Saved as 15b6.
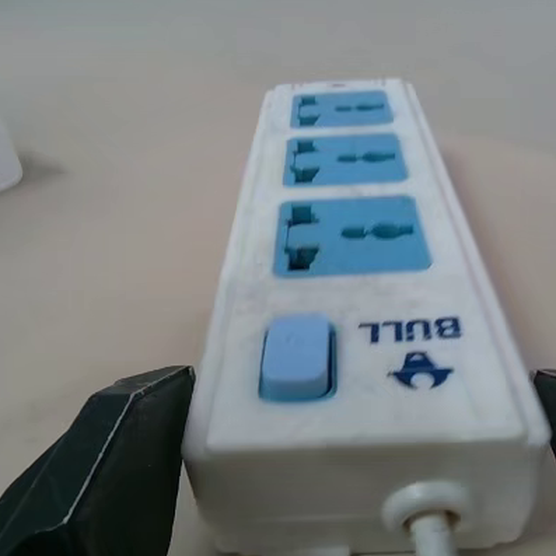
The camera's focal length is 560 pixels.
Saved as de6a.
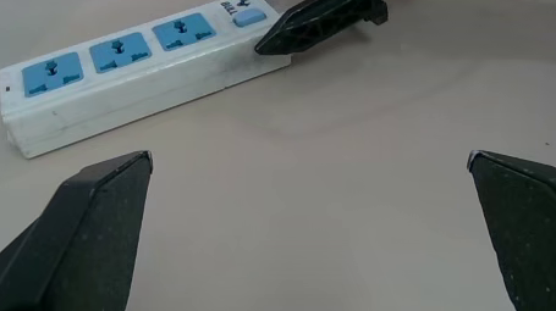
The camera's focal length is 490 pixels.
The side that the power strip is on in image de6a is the left.
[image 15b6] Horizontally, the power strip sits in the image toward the right.
